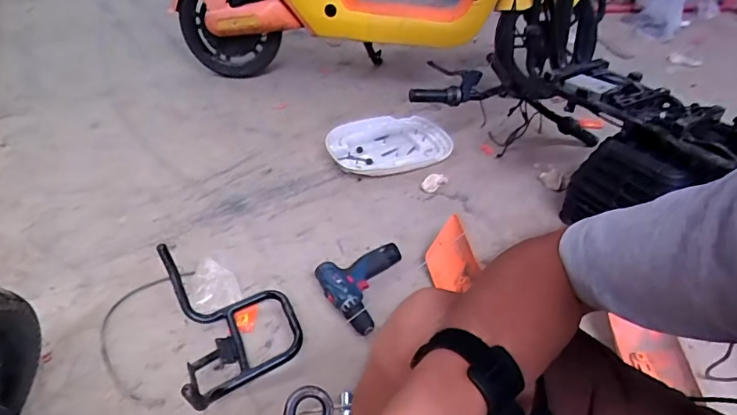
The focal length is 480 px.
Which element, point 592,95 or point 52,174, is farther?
point 52,174

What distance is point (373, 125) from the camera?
1.621m

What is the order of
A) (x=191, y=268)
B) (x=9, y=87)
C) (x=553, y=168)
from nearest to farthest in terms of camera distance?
(x=191, y=268) → (x=553, y=168) → (x=9, y=87)

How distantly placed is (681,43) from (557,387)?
2.541 m

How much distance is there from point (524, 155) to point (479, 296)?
48.85 inches

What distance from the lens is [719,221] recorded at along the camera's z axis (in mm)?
266

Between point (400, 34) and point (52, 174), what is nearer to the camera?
point (52, 174)

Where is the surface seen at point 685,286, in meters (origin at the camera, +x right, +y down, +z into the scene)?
(0.188, 0.047, 0.284)

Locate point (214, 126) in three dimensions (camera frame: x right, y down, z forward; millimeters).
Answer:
(-509, -268, 1587)

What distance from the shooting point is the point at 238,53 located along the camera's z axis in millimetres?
1891

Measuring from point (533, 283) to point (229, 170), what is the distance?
46.89 inches

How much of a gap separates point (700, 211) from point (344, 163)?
1.174 metres

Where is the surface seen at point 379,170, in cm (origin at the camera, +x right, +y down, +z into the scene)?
(3.1, -10.7, 138.6)

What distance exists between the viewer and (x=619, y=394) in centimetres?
38.2

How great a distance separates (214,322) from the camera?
94.9 centimetres

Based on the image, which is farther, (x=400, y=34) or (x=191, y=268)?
(x=400, y=34)

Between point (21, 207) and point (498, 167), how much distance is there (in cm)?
131.1

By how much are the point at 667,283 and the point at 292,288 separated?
2.740 feet

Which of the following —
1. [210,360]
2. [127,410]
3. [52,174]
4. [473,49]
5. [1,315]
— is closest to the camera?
[1,315]

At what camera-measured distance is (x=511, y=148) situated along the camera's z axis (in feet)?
5.056

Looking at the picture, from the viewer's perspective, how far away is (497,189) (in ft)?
4.290

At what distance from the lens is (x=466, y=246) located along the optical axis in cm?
104.2

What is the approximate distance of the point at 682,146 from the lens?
1006 mm
